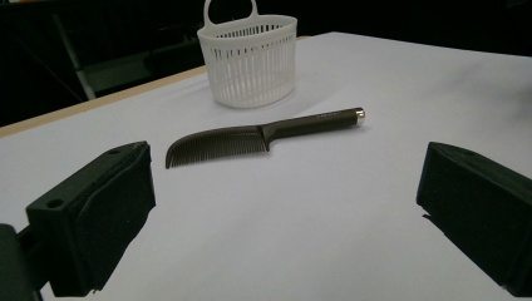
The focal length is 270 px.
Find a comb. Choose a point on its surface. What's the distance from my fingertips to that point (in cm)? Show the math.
Where the fingertips would meet: at (290, 166), depth: about 11.2 cm
Comb: at (257, 136), depth: about 29.0 cm
Forward = object depth - fingertip depth = 29.0 - 11.2 = 17.8 cm
Right of the fingertips: about -1.8 cm
Down from the fingertips: about -2.2 cm
Total distance = sqrt(forward^2 + right^2 + down^2) = sqrt(17.8^2 + (-1.8)^2 + (-2.2)^2) = 18.0 cm
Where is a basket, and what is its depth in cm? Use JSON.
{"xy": [249, 57], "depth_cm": 31.5}
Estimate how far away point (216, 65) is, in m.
0.336
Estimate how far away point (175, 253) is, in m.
0.182
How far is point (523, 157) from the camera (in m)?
0.248
